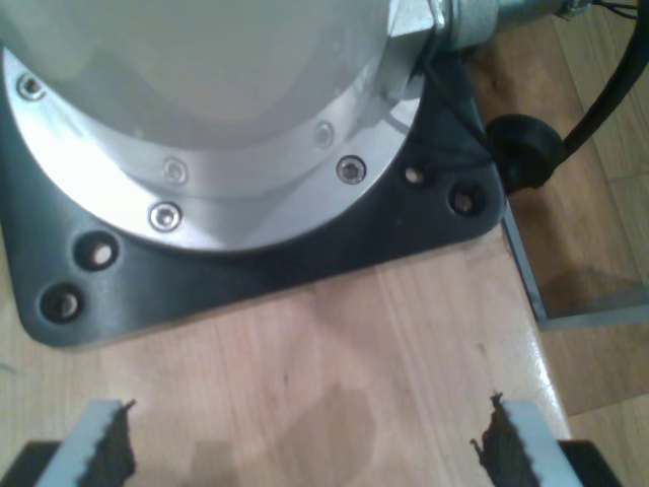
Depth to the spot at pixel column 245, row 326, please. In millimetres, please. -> roughly 186 millimetres
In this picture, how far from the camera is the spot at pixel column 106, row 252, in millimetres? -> roughly 184 millimetres
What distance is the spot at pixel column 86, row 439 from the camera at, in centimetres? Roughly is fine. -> roughly 11 centimetres
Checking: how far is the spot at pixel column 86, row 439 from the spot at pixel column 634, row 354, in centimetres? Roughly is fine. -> roughly 98 centimetres
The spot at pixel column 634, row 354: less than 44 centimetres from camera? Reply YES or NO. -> NO
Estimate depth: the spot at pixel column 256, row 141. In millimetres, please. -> roughly 108 millimetres
